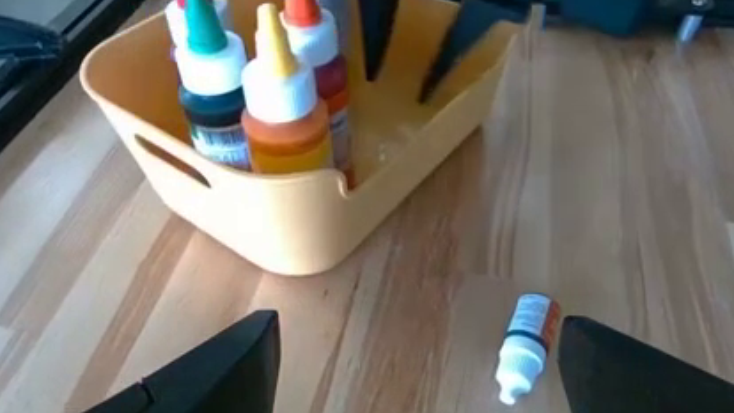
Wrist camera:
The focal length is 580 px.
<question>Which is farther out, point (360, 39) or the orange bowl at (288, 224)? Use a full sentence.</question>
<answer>Between point (360, 39) and the orange bowl at (288, 224), the one lying at greater depth is point (360, 39).</answer>
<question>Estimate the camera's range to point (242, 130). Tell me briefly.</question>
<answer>Point (242, 130) has a depth from the camera of 25.2 cm.</answer>
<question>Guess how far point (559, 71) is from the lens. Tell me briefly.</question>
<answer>Along the camera's viewing axis, point (559, 71) is 38.9 cm out.</answer>
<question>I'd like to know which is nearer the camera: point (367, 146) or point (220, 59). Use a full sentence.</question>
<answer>Looking at point (367, 146) and point (220, 59), what sits nearer the lens is point (220, 59).</answer>
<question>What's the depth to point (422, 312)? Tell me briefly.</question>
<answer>The camera depth at point (422, 312) is 25.8 cm.</answer>
